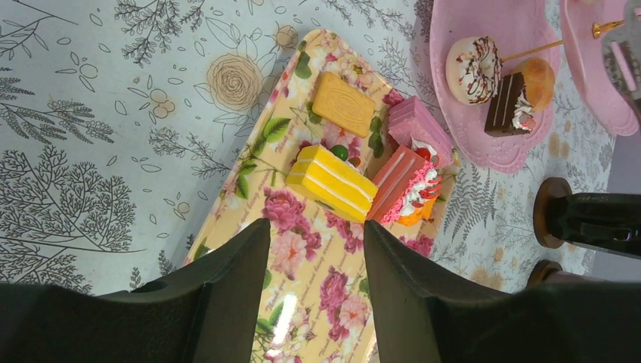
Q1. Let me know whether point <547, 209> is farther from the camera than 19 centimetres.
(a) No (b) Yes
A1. (b)

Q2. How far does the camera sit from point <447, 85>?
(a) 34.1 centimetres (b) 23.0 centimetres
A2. (a)

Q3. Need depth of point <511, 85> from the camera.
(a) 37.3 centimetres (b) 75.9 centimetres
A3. (a)

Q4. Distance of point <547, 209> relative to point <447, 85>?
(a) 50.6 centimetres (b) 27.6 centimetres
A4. (b)

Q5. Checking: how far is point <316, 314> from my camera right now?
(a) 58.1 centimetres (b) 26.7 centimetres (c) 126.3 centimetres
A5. (b)

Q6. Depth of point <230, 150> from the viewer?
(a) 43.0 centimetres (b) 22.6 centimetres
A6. (b)

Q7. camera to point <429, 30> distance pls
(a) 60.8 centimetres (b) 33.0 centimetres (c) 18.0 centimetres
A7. (b)

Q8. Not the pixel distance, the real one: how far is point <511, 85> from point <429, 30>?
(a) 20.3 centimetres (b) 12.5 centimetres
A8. (b)

